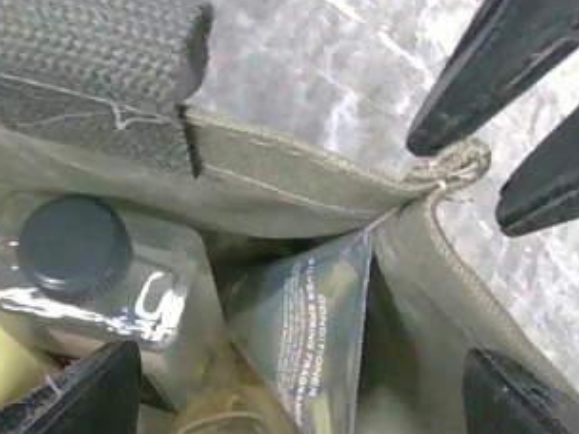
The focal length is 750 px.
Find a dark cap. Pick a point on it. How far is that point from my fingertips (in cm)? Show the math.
Where the fingertips would meet: at (312, 365), depth ≈ 14.9 cm
Dark cap: at (73, 246), depth ≈ 24.1 cm
Forward = object depth − fingertip depth = 24.1 − 14.9 = 9.2 cm
Right of the fingertips ≈ -7.7 cm
Down from the fingertips ≈ -2.7 cm
Straight-line distance = √(forward² + right² + down²) = √(9.2² + (-7.7)² + (-2.7)²) = 12.3 cm
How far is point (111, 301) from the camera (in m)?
0.251
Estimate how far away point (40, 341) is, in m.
0.291
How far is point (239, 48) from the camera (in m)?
0.413
